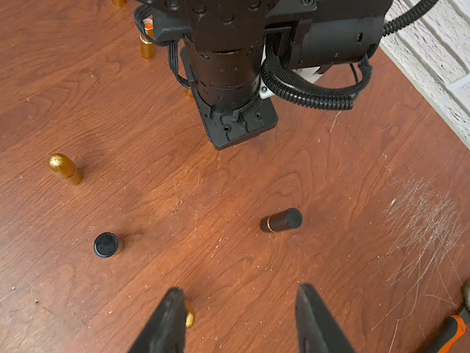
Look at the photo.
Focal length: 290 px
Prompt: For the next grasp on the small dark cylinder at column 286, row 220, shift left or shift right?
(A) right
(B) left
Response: (A)

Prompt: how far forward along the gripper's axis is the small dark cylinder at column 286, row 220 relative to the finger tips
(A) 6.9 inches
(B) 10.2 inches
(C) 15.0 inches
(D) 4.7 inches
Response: (A)

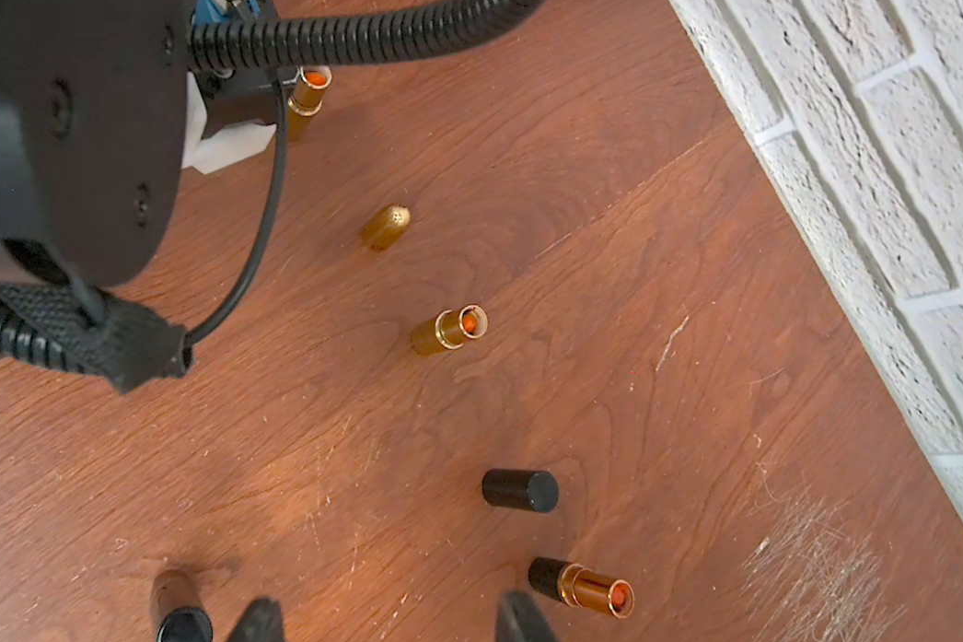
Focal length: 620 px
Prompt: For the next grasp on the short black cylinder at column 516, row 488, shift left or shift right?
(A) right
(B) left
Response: (A)

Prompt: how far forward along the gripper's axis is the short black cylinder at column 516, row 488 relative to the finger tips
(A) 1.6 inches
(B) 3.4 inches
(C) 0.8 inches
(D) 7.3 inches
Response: (D)

